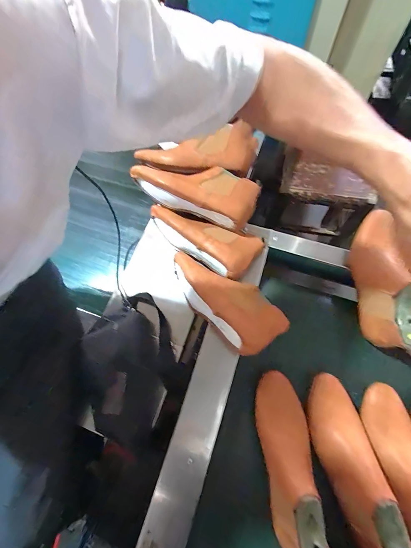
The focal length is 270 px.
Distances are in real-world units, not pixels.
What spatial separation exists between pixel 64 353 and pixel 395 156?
62.2cm

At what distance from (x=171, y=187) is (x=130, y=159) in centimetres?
34.1

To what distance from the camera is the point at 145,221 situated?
75.9 cm

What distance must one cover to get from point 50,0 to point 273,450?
0.623m

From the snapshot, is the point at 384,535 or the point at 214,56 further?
the point at 384,535

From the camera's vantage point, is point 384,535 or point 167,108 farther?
point 384,535

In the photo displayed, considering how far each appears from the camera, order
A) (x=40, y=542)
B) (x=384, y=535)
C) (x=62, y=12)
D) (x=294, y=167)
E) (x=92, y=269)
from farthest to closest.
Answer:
(x=294, y=167) > (x=92, y=269) > (x=40, y=542) > (x=384, y=535) > (x=62, y=12)

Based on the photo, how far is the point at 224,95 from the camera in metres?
0.266

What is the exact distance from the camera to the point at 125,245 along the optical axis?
0.741 metres

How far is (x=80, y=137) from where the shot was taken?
0.782 ft

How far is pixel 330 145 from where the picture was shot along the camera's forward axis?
0.977ft

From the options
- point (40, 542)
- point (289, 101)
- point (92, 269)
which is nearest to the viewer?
point (289, 101)

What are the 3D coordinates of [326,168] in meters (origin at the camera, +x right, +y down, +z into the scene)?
(0.468, -0.407, 1.041)

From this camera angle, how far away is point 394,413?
50.5cm

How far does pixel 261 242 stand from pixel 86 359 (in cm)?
45.2

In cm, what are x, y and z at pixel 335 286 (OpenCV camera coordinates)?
(37.6, 3.5, 77.8)

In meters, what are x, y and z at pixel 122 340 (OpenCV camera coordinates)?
(-0.179, 0.144, 0.584)

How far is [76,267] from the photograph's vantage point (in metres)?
0.708

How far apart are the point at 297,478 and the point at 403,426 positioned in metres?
0.221

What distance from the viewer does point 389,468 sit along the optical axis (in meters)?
0.480

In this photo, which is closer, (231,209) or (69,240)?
(231,209)

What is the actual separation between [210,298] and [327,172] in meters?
0.813

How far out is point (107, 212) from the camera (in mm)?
774
